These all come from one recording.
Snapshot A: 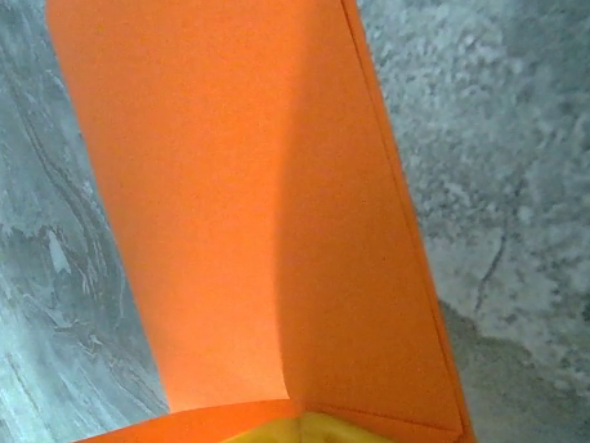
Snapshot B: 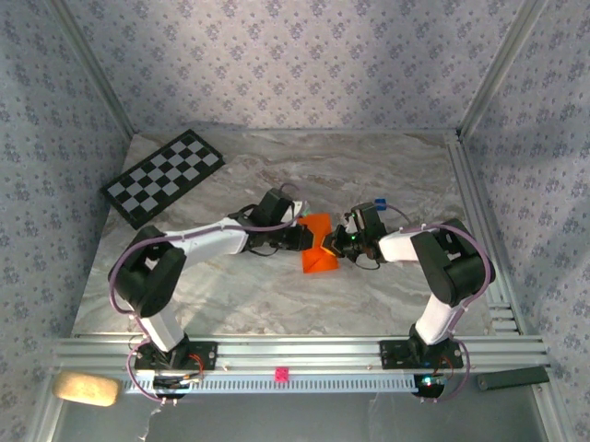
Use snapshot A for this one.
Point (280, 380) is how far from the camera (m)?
0.096 metres
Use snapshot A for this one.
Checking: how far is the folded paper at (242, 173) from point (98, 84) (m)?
0.060 metres
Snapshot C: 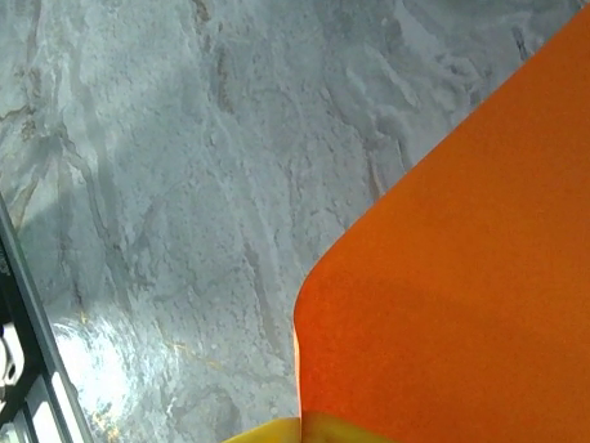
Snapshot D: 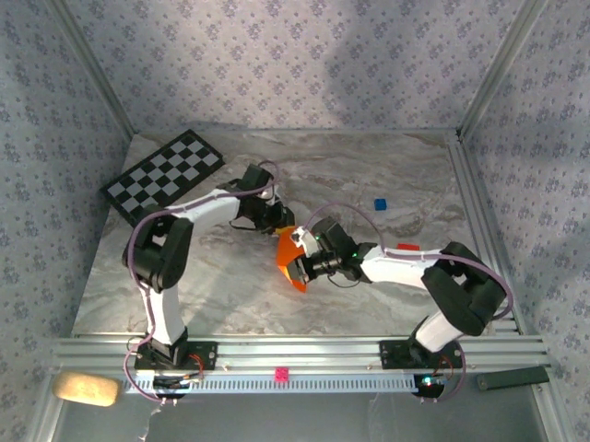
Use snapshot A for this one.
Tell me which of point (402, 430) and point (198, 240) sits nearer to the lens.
point (402, 430)
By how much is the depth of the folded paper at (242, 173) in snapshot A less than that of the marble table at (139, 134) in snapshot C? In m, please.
0.169 metres
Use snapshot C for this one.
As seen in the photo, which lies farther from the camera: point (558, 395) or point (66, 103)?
point (66, 103)
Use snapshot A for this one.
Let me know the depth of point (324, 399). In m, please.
0.087 metres
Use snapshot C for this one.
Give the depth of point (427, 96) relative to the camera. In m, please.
0.156 metres
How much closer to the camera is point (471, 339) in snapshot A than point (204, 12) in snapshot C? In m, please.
0.180 metres
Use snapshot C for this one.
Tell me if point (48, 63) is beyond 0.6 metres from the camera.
nope
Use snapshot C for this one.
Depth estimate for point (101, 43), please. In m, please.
0.306 metres
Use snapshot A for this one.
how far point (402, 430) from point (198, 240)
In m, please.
0.057 metres
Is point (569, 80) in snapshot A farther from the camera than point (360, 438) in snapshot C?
nope
